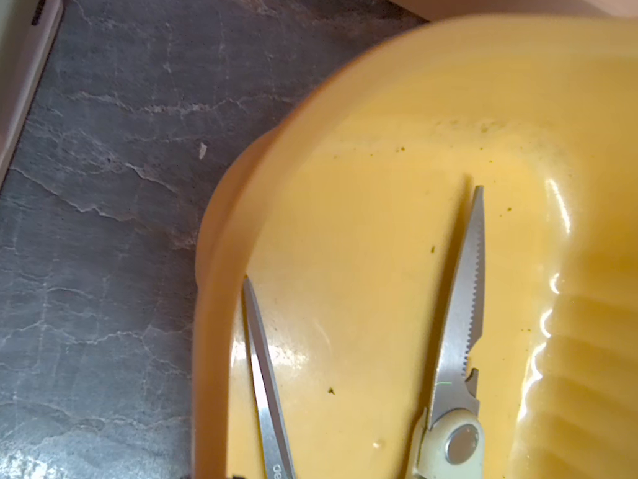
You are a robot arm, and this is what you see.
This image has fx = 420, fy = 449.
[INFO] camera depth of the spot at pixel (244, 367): 5.6 inches
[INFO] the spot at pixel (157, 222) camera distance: 6.5 inches
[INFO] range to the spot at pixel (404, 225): 6.2 inches
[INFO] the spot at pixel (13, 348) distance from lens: 5.5 inches
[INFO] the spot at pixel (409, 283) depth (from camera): 6.4 inches
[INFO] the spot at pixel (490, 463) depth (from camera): 7.8 inches
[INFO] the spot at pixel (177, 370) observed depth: 6.5 inches
